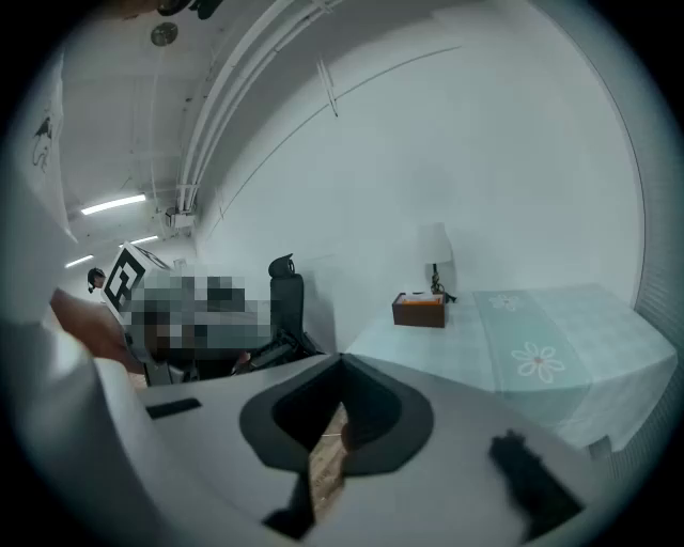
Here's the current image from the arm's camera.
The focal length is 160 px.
Between the tissue box at [420, 309] and the spot at pixel [428, 198], which is further from where the shot was taken? spot at pixel [428, 198]
From where this photo was taken, how far away is the spot at pixel [394, 256] in inches? Leave out the unit. 35.5
Compare the spot at pixel [351, 317] with the spot at pixel [465, 185]: which one is closer to the camera? spot at pixel [465, 185]
does the spot at pixel [345, 235] sit further than 33 inches away from the lens Yep
Can you tell if the spot at pixel [416, 182] is closer to the camera than the spot at pixel [273, 138]? Yep
Roughly how far is the tissue box at [420, 309] from the spot at pixel [428, 198] in the actual scene in inches? Leave out the unit. 22.2
Estimate the distance that separates the spot at pixel [345, 235] and the spot at pixel [394, 256]. Measure in inches. Leave out the unit. 13.7
